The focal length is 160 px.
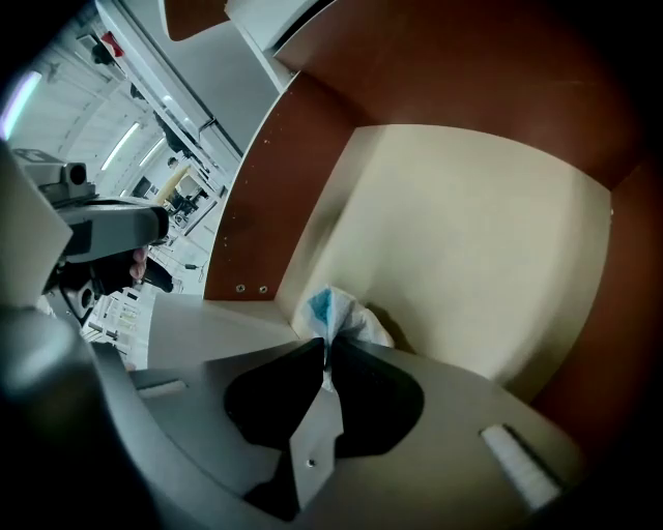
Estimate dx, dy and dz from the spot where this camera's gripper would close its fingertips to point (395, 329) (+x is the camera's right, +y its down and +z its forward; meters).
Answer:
(0.059, 0.001, 0.011)

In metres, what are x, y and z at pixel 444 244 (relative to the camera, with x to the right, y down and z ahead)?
(0.084, -0.014, 0.101)

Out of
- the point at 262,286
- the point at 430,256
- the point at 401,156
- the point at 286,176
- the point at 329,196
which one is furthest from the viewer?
the point at 262,286

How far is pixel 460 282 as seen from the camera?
3.58 inches

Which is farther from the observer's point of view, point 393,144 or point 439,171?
point 393,144

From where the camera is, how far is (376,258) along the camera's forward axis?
13.7 centimetres

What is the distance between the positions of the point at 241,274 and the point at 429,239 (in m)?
0.205

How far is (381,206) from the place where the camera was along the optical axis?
0.456ft

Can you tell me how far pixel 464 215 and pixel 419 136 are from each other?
94mm

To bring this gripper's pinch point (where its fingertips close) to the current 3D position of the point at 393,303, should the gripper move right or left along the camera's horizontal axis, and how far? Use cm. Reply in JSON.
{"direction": "right", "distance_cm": 5.8}

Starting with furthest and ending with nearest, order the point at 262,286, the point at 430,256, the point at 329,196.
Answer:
the point at 262,286, the point at 329,196, the point at 430,256

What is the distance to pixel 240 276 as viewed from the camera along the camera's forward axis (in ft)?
0.599

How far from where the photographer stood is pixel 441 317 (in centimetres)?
9.6

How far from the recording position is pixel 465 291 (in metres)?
0.088

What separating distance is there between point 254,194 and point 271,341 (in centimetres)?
16.5

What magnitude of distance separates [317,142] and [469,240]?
0.183 metres

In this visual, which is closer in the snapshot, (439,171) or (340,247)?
(439,171)

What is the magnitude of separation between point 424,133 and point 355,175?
8.5 centimetres

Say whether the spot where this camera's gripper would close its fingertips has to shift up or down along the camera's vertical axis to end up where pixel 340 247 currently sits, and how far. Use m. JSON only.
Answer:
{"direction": "up", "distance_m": 0.069}

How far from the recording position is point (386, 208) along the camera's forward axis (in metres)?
0.135

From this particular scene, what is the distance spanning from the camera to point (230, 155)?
1.266 feet

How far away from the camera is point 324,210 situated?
188 mm

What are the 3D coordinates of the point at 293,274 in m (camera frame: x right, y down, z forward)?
(-0.052, 0.016, 0.212)

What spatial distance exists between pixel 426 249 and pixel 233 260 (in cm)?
19.6

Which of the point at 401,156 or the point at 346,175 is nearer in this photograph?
the point at 401,156

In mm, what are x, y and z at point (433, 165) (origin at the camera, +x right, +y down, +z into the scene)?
(88, -85, 108)

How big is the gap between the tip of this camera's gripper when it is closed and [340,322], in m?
0.017
